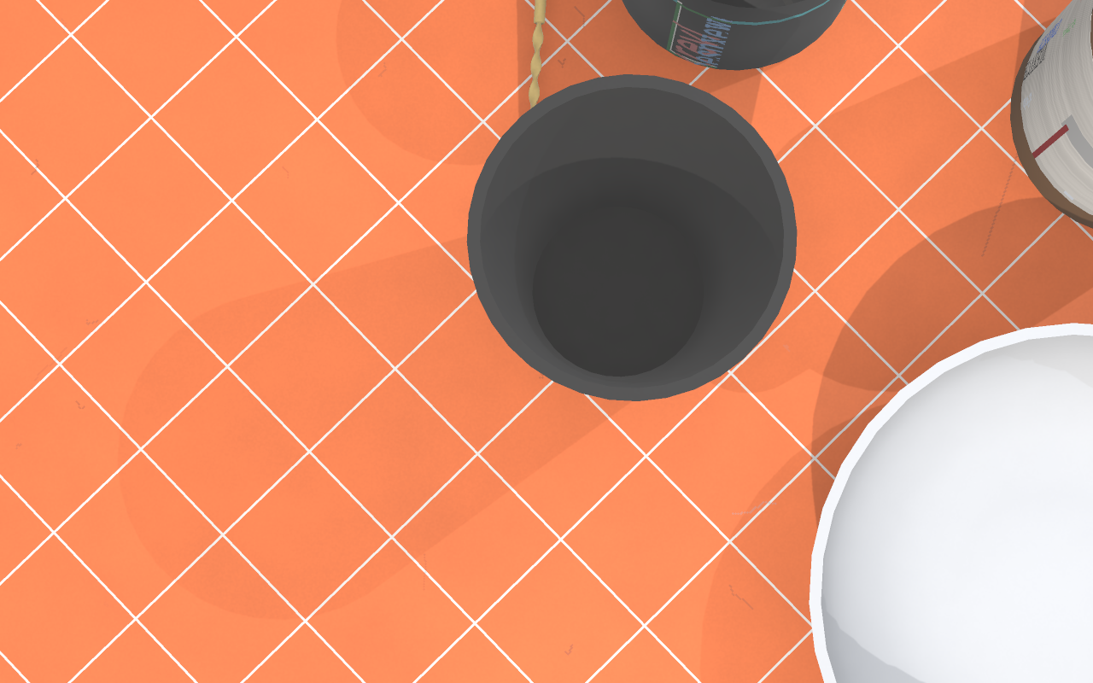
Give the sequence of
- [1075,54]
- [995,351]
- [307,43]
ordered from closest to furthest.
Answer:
[1075,54]
[995,351]
[307,43]

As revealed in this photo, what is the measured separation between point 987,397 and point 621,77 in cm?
15.2

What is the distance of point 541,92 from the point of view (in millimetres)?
643

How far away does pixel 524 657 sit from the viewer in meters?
0.628

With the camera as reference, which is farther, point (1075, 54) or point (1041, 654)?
point (1041, 654)

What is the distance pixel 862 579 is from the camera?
0.617m

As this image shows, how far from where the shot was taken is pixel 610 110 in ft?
1.804

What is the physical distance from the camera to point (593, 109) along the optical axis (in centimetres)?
54.7

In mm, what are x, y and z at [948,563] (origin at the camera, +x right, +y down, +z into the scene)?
(108, 60, 627)

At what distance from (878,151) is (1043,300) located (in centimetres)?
6.1

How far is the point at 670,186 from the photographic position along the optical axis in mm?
604

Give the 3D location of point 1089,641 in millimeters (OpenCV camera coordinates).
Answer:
(145, 80, 624)

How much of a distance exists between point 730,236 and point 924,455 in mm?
85

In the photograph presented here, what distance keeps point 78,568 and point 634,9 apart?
21.3 cm

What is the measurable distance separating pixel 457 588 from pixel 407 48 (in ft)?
0.490

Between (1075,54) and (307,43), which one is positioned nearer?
(1075,54)

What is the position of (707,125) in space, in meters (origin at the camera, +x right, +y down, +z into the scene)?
(0.038, -0.050, 0.545)

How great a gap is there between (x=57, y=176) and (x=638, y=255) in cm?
16.1

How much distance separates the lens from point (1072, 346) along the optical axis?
1.994 ft

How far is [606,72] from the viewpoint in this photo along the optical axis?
2.112 ft

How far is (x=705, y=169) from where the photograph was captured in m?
0.574

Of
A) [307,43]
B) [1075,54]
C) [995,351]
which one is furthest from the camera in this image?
[307,43]
